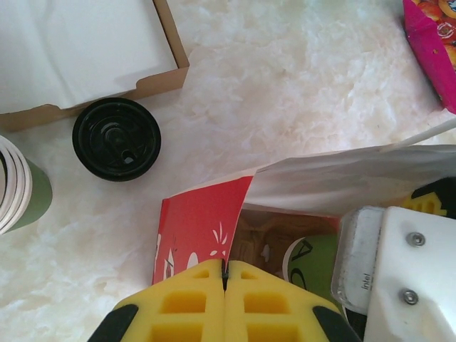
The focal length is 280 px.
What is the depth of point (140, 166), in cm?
30.8
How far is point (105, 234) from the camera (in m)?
0.317
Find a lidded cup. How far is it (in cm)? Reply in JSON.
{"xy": [116, 139], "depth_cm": 31.4}
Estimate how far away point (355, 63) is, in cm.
44.6
